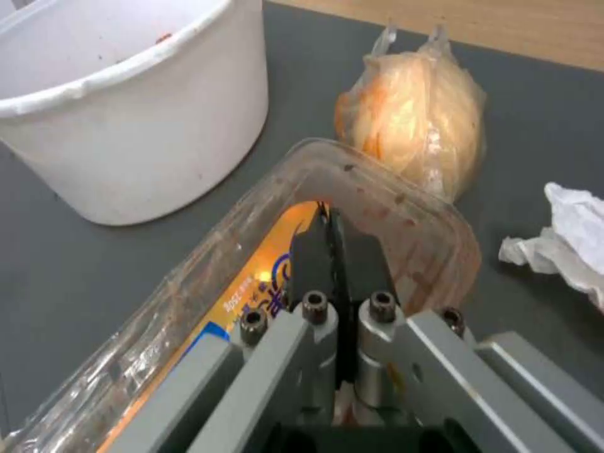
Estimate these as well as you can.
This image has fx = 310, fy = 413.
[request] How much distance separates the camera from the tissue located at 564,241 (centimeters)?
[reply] 12.6cm
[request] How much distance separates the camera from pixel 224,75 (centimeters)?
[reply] 20.6cm
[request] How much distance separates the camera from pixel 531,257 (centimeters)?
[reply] 14.0cm
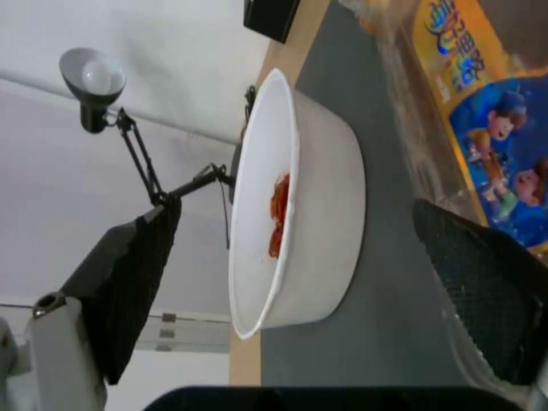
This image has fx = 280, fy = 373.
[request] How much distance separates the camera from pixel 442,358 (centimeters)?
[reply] 18.5cm
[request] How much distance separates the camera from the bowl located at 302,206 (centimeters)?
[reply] 23.1cm
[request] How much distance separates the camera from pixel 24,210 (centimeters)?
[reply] 80.1cm
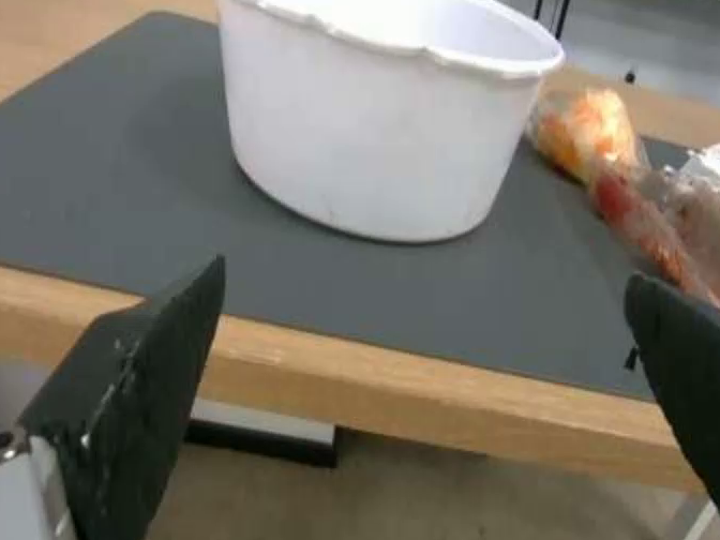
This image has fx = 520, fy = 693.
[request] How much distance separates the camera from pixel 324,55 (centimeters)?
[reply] 26.4cm
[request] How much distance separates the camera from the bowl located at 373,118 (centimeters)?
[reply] 27.7cm
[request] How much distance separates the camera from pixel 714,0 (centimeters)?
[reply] 269.6cm
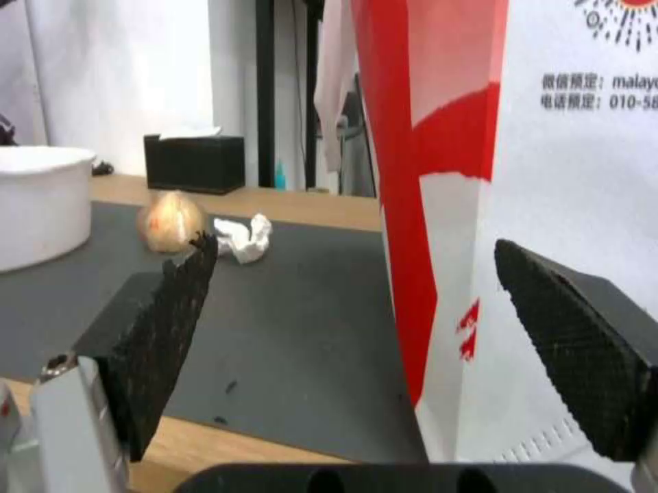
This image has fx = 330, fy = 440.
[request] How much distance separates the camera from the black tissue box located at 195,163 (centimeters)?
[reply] 81.5cm
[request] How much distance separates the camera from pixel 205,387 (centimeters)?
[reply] 25.5cm
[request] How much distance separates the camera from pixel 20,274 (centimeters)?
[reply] 38.1cm
